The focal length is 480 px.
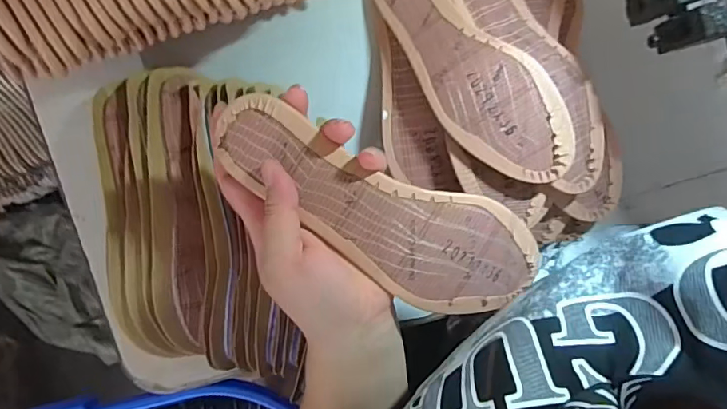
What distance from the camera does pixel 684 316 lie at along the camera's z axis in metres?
0.223

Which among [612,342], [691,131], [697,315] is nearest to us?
[697,315]

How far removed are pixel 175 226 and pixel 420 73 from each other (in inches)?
8.70

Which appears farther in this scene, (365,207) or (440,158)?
(440,158)

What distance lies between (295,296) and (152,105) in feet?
0.705

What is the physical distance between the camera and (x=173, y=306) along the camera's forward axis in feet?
1.216

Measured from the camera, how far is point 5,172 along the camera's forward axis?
784mm

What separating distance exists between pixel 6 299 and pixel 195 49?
3.803 ft

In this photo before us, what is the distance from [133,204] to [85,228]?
0.378ft

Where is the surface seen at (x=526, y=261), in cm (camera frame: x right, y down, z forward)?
(11.1, 3.9, 32.3)

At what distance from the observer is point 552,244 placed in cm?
41.7

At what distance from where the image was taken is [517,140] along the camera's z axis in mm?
351

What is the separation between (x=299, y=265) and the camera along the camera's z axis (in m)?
0.258

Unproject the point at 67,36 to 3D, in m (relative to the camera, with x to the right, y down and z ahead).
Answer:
(-0.207, -0.118, 0.335)

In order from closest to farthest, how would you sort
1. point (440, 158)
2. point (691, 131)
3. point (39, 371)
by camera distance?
point (440, 158) → point (691, 131) → point (39, 371)

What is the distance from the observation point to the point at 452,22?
365 mm

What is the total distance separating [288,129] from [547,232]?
266 mm

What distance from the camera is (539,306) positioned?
26.2cm

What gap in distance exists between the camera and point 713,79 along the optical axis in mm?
438

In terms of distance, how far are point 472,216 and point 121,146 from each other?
283 millimetres

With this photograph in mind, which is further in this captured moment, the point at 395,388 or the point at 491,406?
the point at 395,388

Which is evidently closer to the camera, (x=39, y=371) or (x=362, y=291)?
(x=362, y=291)

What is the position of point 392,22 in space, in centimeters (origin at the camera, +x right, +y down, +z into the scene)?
(2.4, -15.1, 39.7)
